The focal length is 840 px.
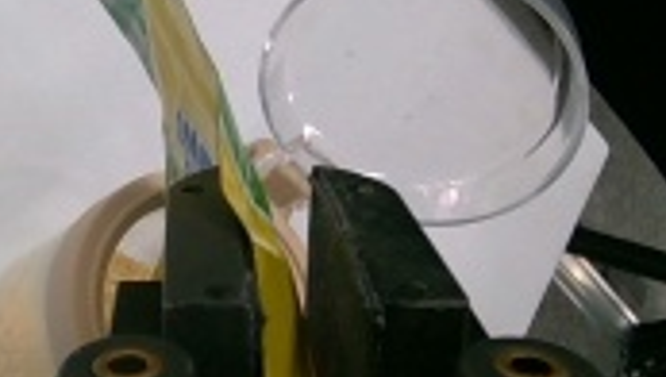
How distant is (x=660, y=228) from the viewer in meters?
1.652

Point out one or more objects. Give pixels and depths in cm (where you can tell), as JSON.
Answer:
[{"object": "clear round lid", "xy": [425, 78]}, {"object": "small tan bowl", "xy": [78, 290], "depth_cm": 20.2}]

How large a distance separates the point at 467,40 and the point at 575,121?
3.1cm

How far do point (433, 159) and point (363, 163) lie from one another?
19 mm

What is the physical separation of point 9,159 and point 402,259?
0.794 feet

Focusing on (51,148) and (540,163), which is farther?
(51,148)

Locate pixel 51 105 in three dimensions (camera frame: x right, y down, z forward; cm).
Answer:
(-10.8, -3.2, 31.1)

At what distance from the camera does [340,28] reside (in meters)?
0.207

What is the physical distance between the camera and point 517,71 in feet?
0.676

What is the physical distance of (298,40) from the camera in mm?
209

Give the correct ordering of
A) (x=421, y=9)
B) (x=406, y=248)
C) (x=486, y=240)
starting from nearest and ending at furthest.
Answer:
(x=406, y=248)
(x=421, y=9)
(x=486, y=240)

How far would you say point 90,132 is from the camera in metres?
0.319

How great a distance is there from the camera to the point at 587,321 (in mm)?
1534

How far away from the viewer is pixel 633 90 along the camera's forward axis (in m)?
1.336

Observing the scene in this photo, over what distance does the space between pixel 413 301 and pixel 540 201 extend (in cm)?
40.5

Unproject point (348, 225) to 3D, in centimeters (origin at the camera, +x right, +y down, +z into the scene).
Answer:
(0.1, 0.4, 9.5)

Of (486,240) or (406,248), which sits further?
(486,240)

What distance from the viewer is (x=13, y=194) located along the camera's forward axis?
0.291m
